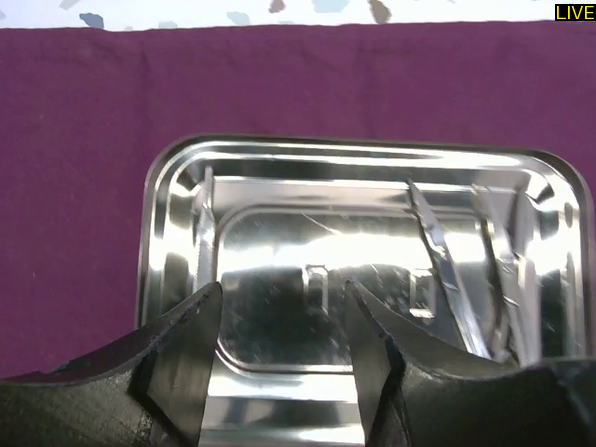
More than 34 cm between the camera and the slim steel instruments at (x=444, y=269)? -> no
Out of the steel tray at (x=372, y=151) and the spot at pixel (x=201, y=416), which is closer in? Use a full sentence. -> Comparing how far the steel tray at (x=372, y=151) and the spot at pixel (x=201, y=416) are from the camera, the nearer is the spot at pixel (x=201, y=416).
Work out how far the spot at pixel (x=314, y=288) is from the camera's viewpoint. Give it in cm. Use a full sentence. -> In this image, the depth of the spot at pixel (x=314, y=288) is roughly 19.9 cm.
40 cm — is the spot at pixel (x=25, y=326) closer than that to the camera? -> yes
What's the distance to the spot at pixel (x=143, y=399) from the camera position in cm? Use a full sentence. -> The spot at pixel (x=143, y=399) appears at a camera distance of 7.1 cm.
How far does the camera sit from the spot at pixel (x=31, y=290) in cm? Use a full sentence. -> The spot at pixel (x=31, y=290) is at a depth of 19.3 cm.
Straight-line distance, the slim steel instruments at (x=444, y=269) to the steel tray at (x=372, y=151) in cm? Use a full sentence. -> The distance of the slim steel instruments at (x=444, y=269) from the steel tray at (x=372, y=151) is about 7.7 cm.
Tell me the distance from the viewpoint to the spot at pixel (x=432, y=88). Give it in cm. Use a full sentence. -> The distance between the lens and the spot at pixel (x=432, y=88) is 21.4 cm.
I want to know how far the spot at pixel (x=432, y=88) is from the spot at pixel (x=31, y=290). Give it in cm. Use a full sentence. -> Measured in 3D, the distance from the spot at pixel (x=432, y=88) to the spot at pixel (x=31, y=290) is 25.3 cm.
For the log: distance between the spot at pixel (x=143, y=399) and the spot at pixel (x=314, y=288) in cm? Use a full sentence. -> The real-world distance between the spot at pixel (x=143, y=399) and the spot at pixel (x=314, y=288) is approximately 13.3 cm.
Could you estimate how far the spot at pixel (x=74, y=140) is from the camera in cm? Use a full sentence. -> The image puts the spot at pixel (x=74, y=140) at a depth of 20.4 cm.
